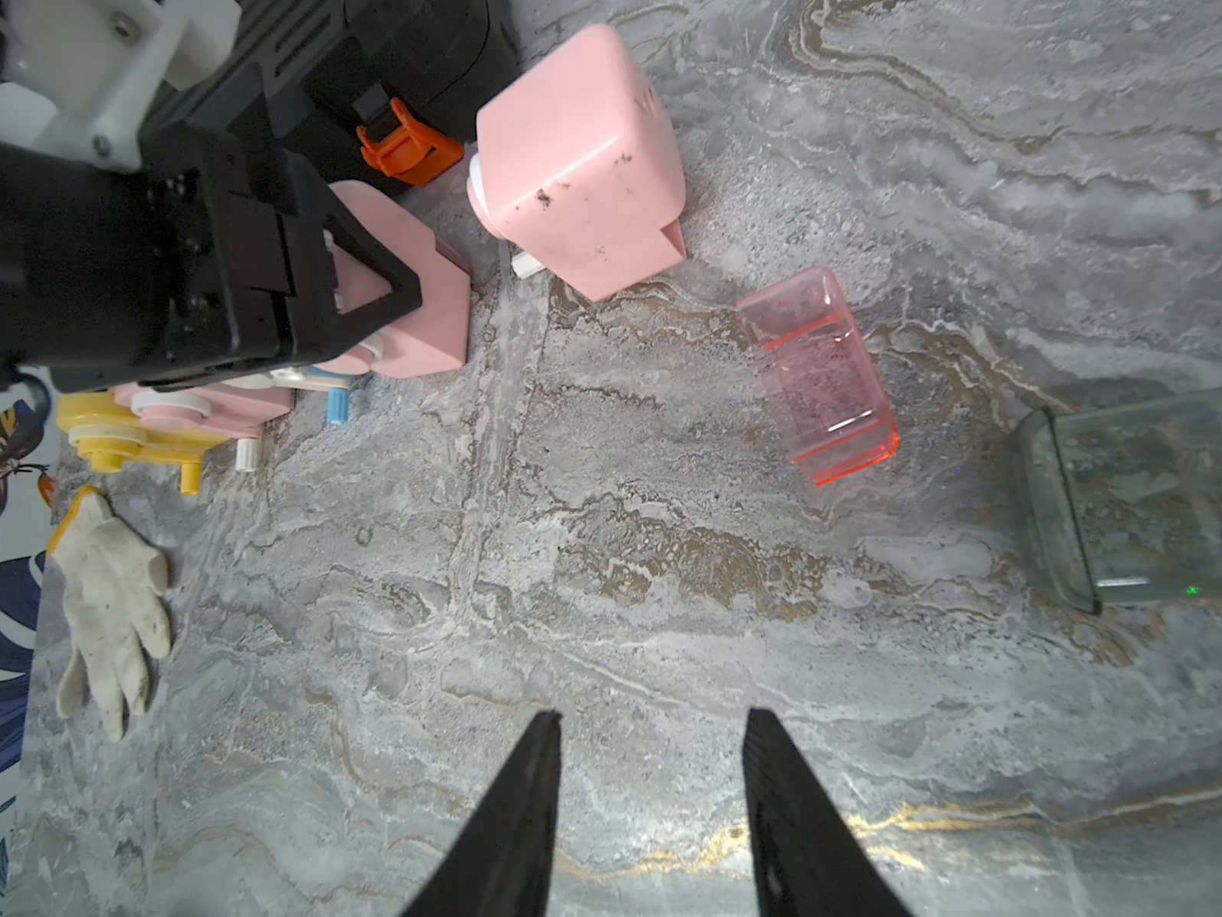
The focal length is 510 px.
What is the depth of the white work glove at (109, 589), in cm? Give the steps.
True size ≈ 19.4 cm
Endpoints: (104, 499), (118, 740)
Apparent size = √((118 - 104)² + (740 - 499)²) = 241 px
Distance from the camera = focal length · true size / apparent size = 510 · 19.4 / 241 = 41.1 cm
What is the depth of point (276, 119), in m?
0.280
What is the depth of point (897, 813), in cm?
17.0
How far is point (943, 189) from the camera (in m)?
0.194
